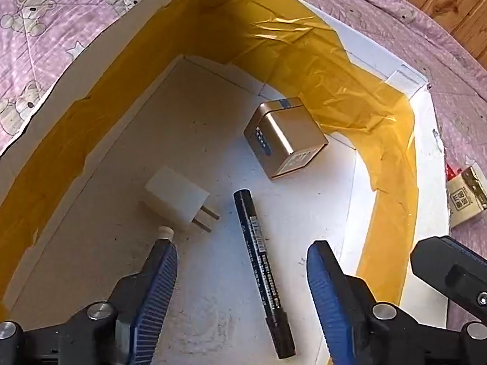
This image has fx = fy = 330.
Q: I'm about to grab the white plug at pixel <176, 199>. How wide is it in centimeters?
A: 3.3 cm.
Q: Let me know the depth of the marker. Give it in centimeters.
A: 22.3 cm.
Q: depth from camera for the white plug at pixel <176, 199>
Give it in centimeters.
A: 23.2 cm.
Q: How long is the white plug at pixel <176, 199> in reality in centimeters?
A: 6.0 cm.
